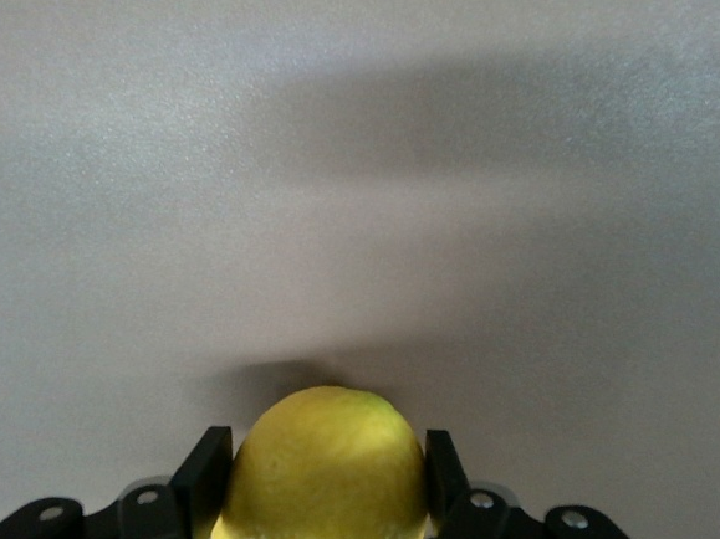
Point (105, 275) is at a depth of 16 cm.
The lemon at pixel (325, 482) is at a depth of 12 cm.
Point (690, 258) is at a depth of 16 cm.
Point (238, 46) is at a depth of 14 cm.
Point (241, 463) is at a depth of 13 cm.
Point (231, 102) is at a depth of 15 cm.
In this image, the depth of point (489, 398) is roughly 17 cm.
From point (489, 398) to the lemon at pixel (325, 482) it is 8 cm.
